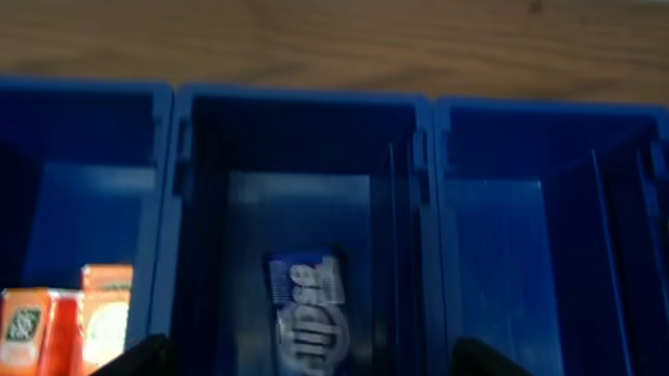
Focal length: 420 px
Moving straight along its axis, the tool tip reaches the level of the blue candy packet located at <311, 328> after 7.2 cm.
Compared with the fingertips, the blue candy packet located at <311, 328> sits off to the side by 0.6 cm left.
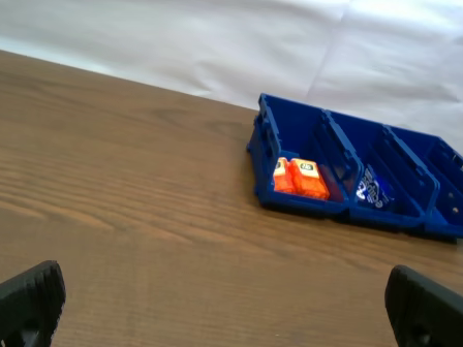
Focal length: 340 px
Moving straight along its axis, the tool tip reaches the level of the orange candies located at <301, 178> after 29.0 cm.
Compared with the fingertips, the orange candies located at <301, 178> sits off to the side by 8.2 cm right.
